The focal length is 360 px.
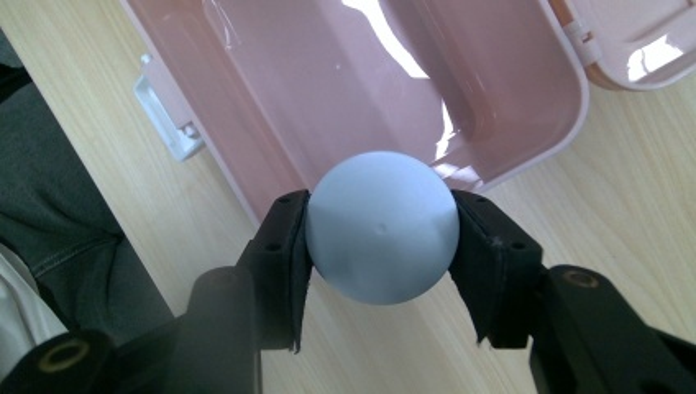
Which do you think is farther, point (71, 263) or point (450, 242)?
point (71, 263)

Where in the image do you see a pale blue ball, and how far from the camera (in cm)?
(381, 227), 8.9 cm

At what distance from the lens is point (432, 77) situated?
27.3 centimetres

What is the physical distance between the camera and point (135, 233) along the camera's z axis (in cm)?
30.0

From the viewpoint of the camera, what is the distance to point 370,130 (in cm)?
28.1

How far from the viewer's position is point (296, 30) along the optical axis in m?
0.272

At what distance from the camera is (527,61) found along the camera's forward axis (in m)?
0.187

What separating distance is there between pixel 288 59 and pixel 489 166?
0.174 meters

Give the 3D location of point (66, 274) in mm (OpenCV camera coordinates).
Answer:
(-303, 85, 381)

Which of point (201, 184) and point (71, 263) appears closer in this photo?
point (201, 184)

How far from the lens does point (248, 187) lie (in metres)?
0.175

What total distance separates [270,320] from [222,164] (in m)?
0.102

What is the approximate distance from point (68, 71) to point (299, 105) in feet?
0.622

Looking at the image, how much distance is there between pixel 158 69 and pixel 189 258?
7.39 inches

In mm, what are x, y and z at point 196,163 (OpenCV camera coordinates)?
(-124, -27, 292)

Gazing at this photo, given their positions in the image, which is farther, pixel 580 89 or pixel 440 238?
pixel 580 89

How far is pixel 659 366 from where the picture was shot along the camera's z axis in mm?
48

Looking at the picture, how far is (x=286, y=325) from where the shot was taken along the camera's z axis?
7.6 cm
